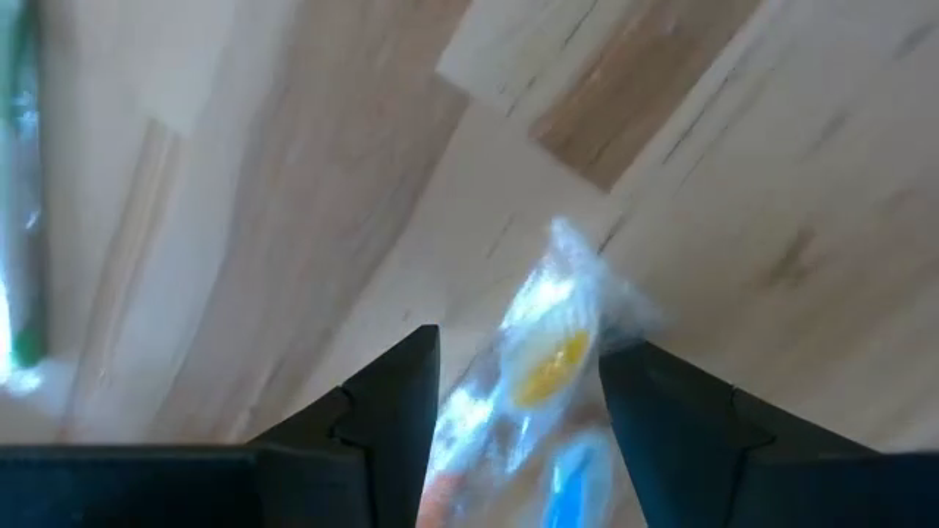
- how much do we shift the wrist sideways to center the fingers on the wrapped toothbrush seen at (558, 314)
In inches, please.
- 0.4 inches to the right
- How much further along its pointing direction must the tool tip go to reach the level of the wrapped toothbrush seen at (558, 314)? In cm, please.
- 0.8 centimeters
